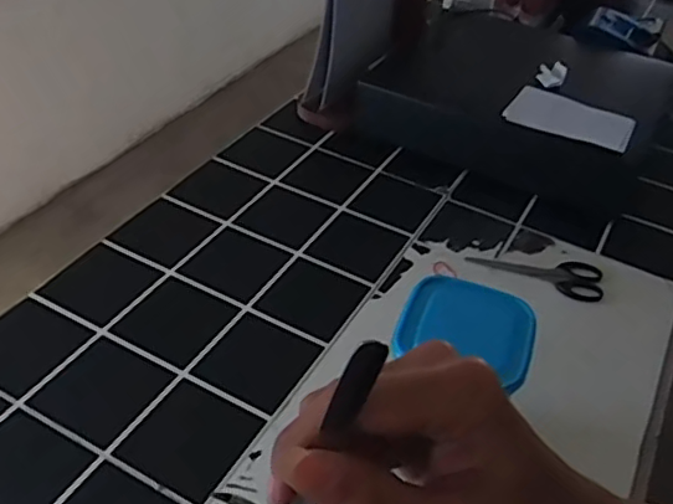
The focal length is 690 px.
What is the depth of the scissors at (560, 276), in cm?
78.5
